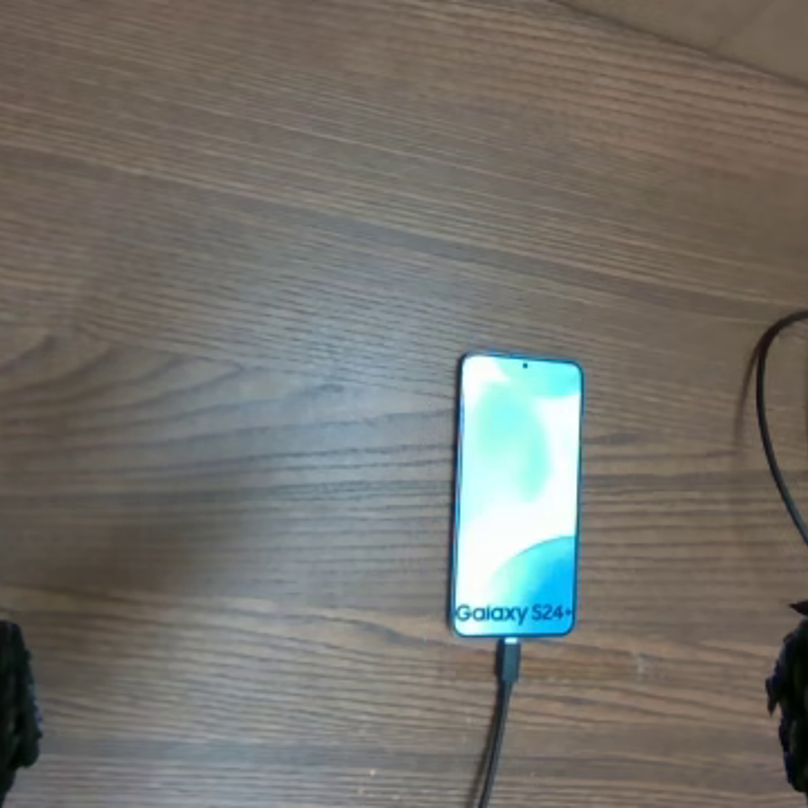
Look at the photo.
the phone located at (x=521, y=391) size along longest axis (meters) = 0.156
